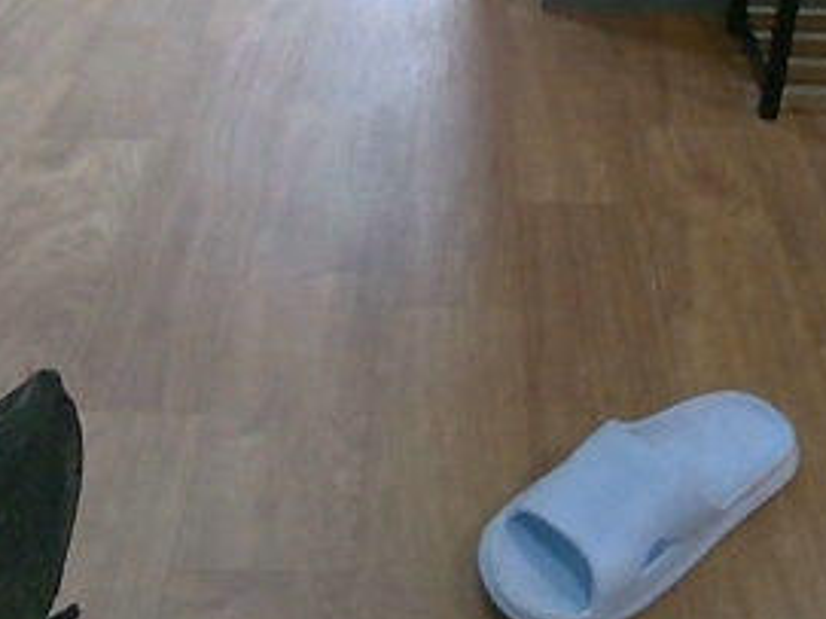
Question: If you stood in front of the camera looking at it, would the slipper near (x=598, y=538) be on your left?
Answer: yes

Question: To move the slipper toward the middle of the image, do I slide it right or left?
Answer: left

